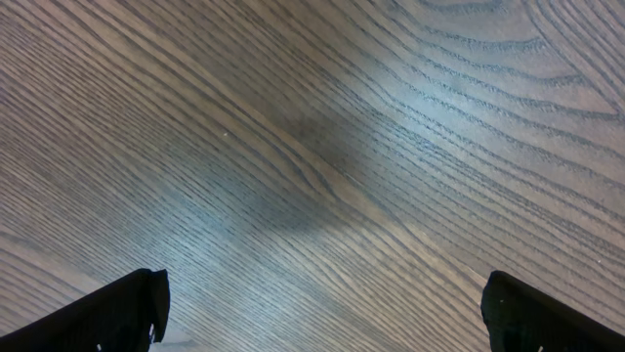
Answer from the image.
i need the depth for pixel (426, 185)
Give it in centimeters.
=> about 18.9 centimeters
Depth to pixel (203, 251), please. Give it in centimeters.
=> about 20.6 centimeters
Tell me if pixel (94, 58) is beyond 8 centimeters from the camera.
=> yes
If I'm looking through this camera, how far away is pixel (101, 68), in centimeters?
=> about 17.6 centimeters
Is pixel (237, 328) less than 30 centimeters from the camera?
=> yes
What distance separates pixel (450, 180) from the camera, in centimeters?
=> about 18.8 centimeters
